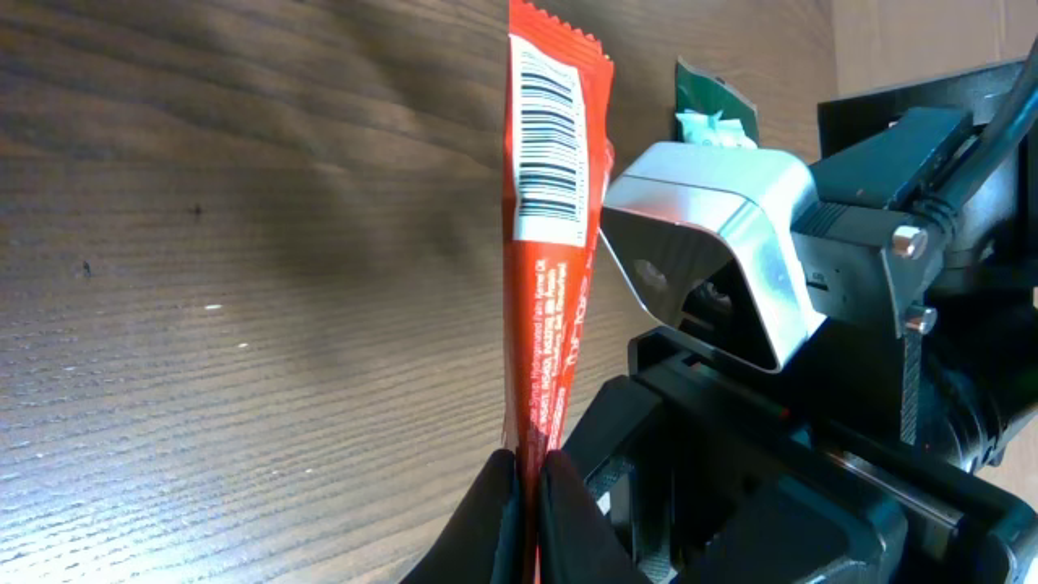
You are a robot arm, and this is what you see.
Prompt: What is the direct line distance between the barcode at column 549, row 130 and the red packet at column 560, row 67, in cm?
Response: approx. 1 cm

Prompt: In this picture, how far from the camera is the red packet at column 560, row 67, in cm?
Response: approx. 8 cm

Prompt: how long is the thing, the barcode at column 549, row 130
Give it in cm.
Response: approx. 3 cm

